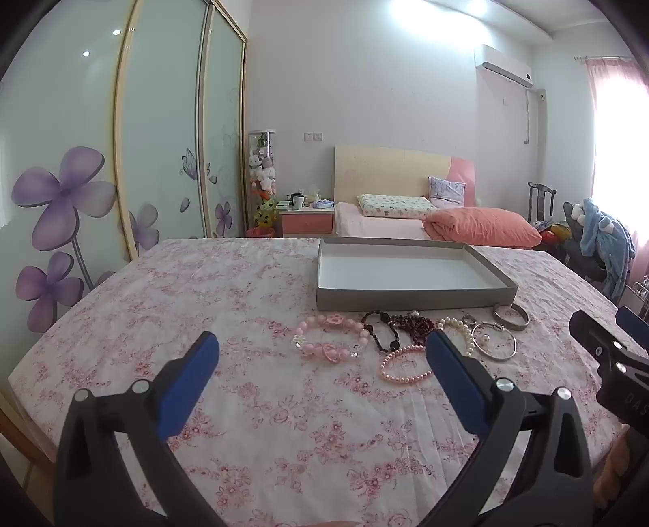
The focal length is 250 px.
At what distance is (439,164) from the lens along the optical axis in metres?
2.17

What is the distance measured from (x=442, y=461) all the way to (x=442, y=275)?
1.128 ft

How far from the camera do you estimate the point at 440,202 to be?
83.27 inches

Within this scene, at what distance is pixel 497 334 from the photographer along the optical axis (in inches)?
10.55

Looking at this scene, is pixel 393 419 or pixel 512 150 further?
pixel 512 150

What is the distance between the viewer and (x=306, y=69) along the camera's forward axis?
1.86m

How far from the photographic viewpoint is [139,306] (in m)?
0.31

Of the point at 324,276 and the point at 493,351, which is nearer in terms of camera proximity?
the point at 493,351

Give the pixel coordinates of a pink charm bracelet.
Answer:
[331, 339]

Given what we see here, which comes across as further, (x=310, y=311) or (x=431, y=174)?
(x=431, y=174)

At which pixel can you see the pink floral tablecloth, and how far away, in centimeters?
[264, 426], 17.3 centimeters

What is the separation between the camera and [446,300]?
0.32m

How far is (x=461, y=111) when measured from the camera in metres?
1.97

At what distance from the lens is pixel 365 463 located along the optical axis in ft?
0.47

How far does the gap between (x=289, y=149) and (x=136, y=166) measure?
160.7 cm

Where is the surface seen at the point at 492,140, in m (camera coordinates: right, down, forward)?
(1.910, -1.402, 2.076)

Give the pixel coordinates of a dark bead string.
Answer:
[402,324]

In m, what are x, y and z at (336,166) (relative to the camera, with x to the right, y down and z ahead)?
(0.119, -0.916, 2.195)

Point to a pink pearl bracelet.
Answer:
(406, 365)

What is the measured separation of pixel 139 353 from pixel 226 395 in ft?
0.44

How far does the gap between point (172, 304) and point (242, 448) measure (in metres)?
0.26
